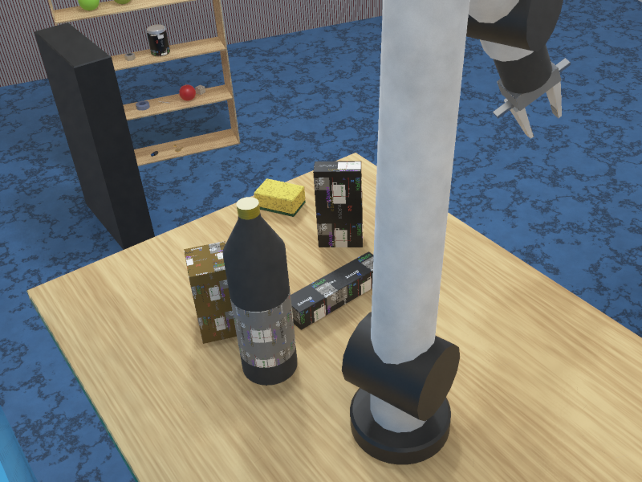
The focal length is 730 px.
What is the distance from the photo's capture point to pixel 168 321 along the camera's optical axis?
1251 millimetres

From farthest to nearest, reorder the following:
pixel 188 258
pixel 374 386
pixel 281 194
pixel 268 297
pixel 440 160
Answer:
pixel 281 194 → pixel 188 258 → pixel 268 297 → pixel 374 386 → pixel 440 160

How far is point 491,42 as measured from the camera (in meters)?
0.92

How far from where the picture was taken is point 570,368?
1.12m

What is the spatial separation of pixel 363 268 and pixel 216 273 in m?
0.28

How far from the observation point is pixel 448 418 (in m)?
1.01

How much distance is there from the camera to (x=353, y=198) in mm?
1317

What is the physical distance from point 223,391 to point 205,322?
0.12 m

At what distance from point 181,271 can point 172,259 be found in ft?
0.14

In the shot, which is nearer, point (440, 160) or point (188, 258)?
point (440, 160)

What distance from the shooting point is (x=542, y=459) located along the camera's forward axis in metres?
0.99

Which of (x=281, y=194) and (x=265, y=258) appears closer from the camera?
(x=265, y=258)

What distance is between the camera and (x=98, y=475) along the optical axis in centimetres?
201.9

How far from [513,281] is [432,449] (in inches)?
16.06

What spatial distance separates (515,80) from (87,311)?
0.81 m

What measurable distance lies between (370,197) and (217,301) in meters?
0.49

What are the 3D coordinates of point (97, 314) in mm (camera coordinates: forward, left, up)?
(1275, 392, -129)

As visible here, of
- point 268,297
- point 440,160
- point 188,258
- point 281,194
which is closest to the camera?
point 440,160

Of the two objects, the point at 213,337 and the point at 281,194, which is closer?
the point at 213,337

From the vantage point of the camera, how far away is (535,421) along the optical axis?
1.04 m

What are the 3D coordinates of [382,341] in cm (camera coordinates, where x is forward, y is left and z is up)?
(91.5, -7.7, -12.7)

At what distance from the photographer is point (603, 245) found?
2698 millimetres

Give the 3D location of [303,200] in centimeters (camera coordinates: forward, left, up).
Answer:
(150.2, 3.6, 8.4)
